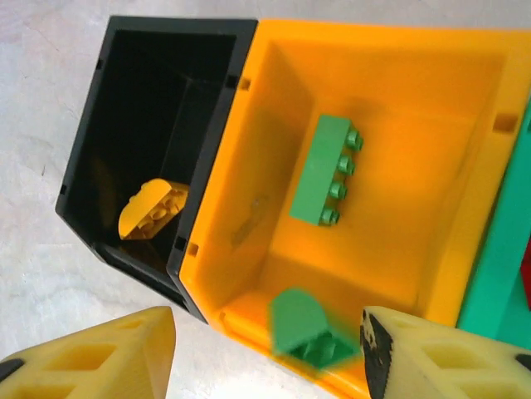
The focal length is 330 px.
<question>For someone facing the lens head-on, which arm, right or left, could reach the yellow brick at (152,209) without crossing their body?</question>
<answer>right</answer>
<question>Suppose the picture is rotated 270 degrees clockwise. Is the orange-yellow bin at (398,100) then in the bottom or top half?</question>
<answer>top</answer>
